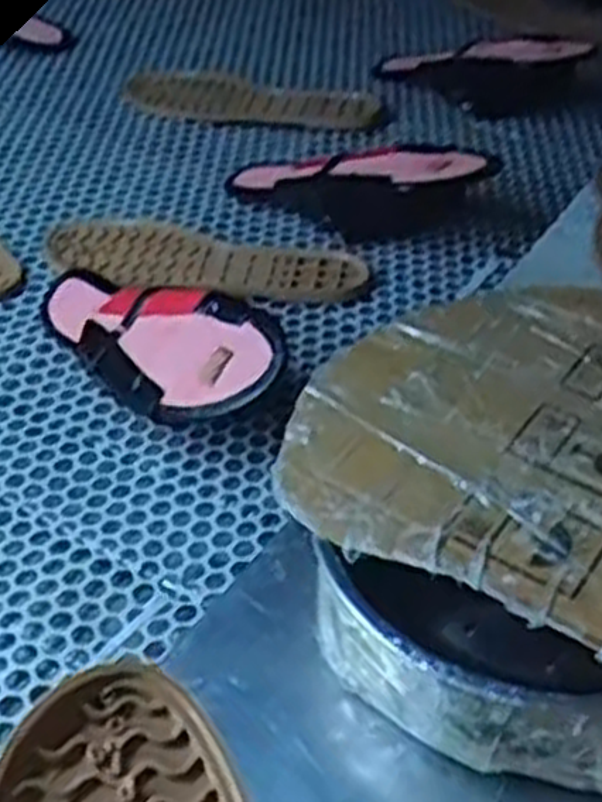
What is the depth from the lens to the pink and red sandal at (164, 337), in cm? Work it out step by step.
Edge pixels: (41, 316), (286, 355)
True size parallel to the image plane ≈ 15.7 cm
Size in the image = √((286 - 41)² + (355 - 316)²) = 248 px
Focal length ≈ 1070 px
Distance = focal length · true size / size in the image = 1070 · 15.7 / 248 = 67.7 cm
